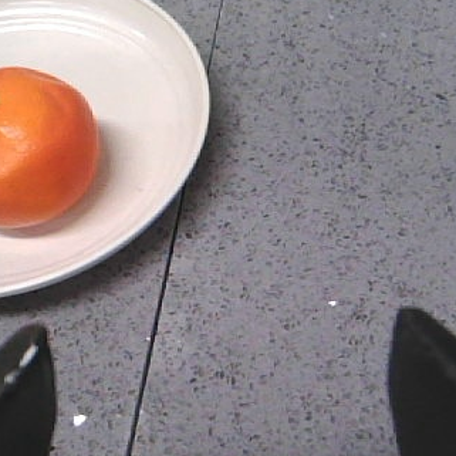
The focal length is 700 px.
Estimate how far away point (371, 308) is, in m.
0.293
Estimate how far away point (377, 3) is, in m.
0.408
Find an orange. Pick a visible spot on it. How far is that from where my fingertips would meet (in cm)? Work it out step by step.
Where the fingertips would meet: at (233, 370), depth ~ 11.7 cm
Orange: at (13, 145), depth ~ 28.4 cm
Forward = object depth - fingertip depth = 28.4 - 11.7 = 16.7 cm
Right of the fingertips ~ -8.5 cm
Down from the fingertips ~ -4.5 cm
Distance = sqrt(forward**2 + right**2 + down**2) = sqrt(16.7**2 + (-8.5)**2 + (-4.5)**2) = 19.3 cm
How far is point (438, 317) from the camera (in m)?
0.290
